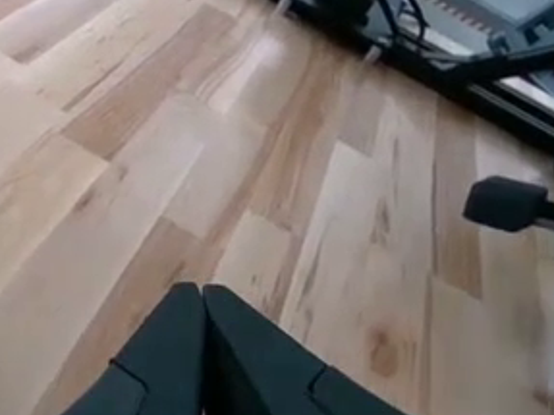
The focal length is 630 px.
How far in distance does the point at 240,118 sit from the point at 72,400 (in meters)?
0.281

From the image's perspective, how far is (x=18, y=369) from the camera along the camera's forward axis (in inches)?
10.07

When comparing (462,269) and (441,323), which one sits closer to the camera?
(441,323)

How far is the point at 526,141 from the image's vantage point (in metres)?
0.726

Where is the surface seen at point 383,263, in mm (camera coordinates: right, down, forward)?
(69, 38, 445)

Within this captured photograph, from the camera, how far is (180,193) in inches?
15.42

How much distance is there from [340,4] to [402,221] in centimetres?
29.5

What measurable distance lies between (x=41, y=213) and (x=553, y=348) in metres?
0.359

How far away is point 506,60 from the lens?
693 millimetres

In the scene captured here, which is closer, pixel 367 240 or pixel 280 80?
pixel 367 240

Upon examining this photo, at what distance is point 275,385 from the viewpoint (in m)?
0.071

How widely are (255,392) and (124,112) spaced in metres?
0.377

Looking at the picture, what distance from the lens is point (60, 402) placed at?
25.6 centimetres

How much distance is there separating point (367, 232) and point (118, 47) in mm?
235

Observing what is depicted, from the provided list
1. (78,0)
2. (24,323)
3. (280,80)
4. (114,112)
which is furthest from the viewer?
(280,80)

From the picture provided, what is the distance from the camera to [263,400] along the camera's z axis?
0.069 m

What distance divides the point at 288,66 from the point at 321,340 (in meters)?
0.311

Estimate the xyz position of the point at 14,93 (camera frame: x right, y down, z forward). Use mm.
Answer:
(-169, -74, 381)

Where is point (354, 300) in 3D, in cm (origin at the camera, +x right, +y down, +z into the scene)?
(4.5, 5.7, 40.3)

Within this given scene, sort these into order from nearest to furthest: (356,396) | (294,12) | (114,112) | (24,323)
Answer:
(356,396) < (24,323) < (114,112) < (294,12)

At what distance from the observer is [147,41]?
50.7 centimetres

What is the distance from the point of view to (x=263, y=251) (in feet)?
1.285

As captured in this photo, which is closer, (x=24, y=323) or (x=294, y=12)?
(x=24, y=323)
